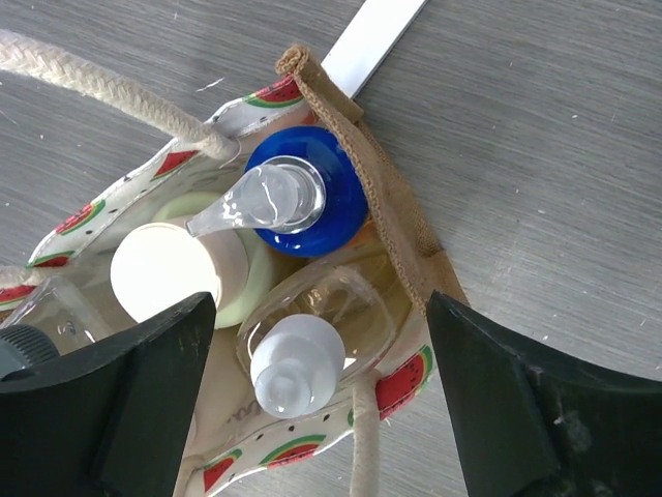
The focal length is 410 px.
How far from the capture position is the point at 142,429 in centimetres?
9.5

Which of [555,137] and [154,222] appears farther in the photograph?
[555,137]

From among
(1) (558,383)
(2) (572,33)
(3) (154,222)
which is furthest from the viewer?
(2) (572,33)

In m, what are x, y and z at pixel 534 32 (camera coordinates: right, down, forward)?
(0.133, -0.141, 0.256)

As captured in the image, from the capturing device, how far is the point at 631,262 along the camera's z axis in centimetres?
27.1

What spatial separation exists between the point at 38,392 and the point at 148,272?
10.3 centimetres

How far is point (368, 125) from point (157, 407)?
0.237 metres

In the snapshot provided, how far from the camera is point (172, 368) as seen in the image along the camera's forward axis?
113mm

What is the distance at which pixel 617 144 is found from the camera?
0.259 meters

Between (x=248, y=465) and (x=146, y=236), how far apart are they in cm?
11.1

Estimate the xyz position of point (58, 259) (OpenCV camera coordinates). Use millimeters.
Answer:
(-123, 3, 186)

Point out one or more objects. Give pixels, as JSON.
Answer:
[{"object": "canvas bag", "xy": [399, 206]}]

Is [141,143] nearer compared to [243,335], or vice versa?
[243,335]

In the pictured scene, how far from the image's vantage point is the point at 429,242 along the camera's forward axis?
286 millimetres

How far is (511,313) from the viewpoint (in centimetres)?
29.2

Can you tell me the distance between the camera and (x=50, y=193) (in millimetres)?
348

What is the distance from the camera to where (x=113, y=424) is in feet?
0.271

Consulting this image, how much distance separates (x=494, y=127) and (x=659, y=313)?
0.554 ft
